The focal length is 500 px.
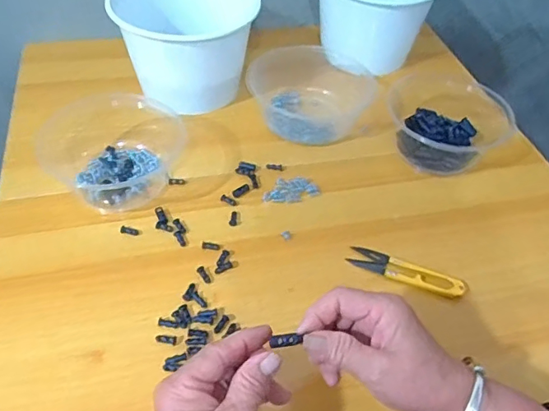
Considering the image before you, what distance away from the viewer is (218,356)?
310 mm

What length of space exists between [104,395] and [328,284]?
197mm

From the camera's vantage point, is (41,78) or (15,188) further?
(41,78)

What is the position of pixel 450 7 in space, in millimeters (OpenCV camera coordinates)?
(251, -282, 719)

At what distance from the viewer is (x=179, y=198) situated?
0.49 meters

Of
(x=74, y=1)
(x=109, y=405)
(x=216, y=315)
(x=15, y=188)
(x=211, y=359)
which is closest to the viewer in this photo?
(x=211, y=359)

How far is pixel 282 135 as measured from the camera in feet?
1.83

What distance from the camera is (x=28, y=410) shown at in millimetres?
357

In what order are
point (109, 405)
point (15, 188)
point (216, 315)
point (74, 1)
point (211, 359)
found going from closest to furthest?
point (211, 359)
point (109, 405)
point (216, 315)
point (15, 188)
point (74, 1)

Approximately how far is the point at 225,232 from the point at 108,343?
14.0 centimetres

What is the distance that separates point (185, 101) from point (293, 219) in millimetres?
185

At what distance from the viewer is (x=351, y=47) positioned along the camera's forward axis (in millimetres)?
639

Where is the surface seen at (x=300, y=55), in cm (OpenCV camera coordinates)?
(3.1, -18.0, 60.4)

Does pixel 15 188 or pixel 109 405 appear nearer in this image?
pixel 109 405

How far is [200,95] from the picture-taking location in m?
0.55

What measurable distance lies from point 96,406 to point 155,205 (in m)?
0.19

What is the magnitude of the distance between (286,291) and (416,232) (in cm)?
14.4

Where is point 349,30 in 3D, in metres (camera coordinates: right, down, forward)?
(0.093, -0.218, 0.628)

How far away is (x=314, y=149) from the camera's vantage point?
0.55 meters

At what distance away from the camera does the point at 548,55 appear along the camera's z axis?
2.670 feet

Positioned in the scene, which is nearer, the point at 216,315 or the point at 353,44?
the point at 216,315

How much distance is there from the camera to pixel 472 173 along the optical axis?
1.688 feet

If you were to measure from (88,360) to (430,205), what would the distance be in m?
0.34
